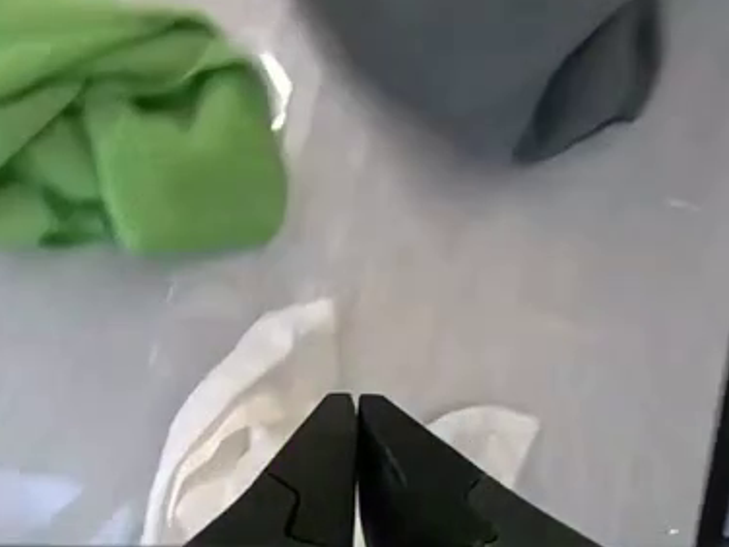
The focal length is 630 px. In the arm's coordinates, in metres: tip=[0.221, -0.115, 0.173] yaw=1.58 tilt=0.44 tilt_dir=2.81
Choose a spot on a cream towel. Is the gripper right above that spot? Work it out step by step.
Cream towel: at (231, 418)
Spot straight below the gripper: (262, 384)
Gap right in the picture ≈ -0.015 m
Gap up in the picture ≈ -0.016 m
Picture right, in the arm's axes = (cos(yaw), sin(yaw)) = (cos(1.58), sin(1.58)) = (-0.009, 1.000)
Picture up, in the arm's axes = (-sin(yaw), cos(yaw)) = (-1.000, -0.009)
Move = gap right · picture right + gap up · picture up = -0.015 · (-0.009, 1.000) + (-0.016) · (-1.000, -0.009) = (0.016, -0.015) m
Target = tip + move = (0.221, -0.115) + (0.016, -0.015) = (0.237, -0.130) m
Distance to move = √(0.016² + (-0.015)²) = 0.022 m
Lined up (within 0.02 m)? 0.022 ≥ 0.02, so no
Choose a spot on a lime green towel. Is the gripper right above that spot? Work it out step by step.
Lime green towel: at (76, 136)
Spot straight below the gripper: (262, 384)
Gap right in the picture ≈ -0.077 m
Gap up in the picture ≈ 0.097 m
Picture right, in the arm's axes = (cos(yaw), sin(yaw)) = (cos(1.58), sin(1.58)) = (-0.009, 1.000)
Picture up, in the arm's axes = (-sin(yaw), cos(yaw)) = (-1.000, -0.009)
Move = gap right · picture right + gap up · picture up = -0.077 · (-0.009, 1.000) + 0.097 · (-1.000, -0.009) = (-0.096, -0.078) m
Target = tip + move = (0.221, -0.115) + (-0.096, -0.078) = (0.125, -0.193) m
Distance to move = √((-0.096)² + (-0.078)²) = 0.124 m
Lined up (within 0.02 m)? 0.124 ≥ 0.02, so no
